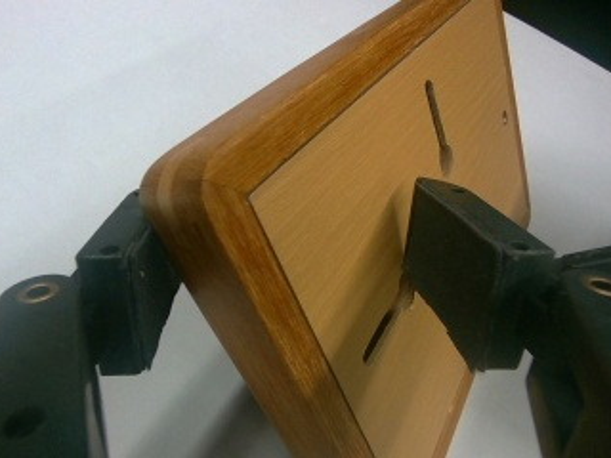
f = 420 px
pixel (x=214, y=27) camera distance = 24.8 cm
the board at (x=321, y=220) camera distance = 8.4 cm
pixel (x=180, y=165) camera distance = 7.1 cm
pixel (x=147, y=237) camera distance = 7.6 cm
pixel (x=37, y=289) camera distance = 6.9 cm
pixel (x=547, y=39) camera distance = 40.5 cm
